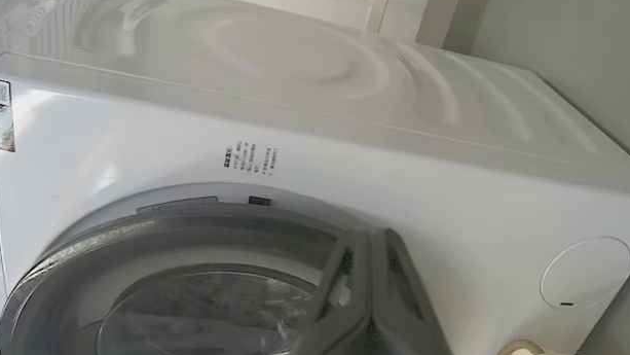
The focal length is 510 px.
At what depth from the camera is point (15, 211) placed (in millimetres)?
480

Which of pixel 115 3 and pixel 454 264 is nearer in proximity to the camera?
pixel 454 264

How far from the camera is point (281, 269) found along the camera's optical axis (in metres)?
0.479

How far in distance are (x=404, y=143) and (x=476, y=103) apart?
0.181m

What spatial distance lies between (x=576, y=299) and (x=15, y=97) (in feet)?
1.942

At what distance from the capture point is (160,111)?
1.398 feet

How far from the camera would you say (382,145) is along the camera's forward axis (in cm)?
44.9

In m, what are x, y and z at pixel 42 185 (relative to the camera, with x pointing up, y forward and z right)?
(-0.007, 0.463, -0.239)

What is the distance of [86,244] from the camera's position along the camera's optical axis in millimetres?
447

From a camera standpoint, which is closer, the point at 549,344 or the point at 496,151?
the point at 496,151

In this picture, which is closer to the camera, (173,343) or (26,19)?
(26,19)

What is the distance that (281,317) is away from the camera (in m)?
0.580

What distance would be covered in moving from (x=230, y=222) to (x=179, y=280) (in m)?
0.121

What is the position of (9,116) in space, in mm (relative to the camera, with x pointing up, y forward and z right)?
(50, 430, -250)

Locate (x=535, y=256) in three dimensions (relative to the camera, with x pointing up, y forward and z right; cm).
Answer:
(-8.4, 51.9, 23.4)

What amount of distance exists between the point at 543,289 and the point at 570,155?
151 millimetres

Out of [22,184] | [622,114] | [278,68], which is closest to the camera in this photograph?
[22,184]

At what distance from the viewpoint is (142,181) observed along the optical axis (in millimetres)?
460

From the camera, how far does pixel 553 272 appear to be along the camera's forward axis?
1.748 feet

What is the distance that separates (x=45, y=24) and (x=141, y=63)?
0.118 metres

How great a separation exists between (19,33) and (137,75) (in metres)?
0.129

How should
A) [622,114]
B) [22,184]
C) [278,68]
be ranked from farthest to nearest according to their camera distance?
[622,114] → [278,68] → [22,184]

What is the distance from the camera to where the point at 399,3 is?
3.984 ft
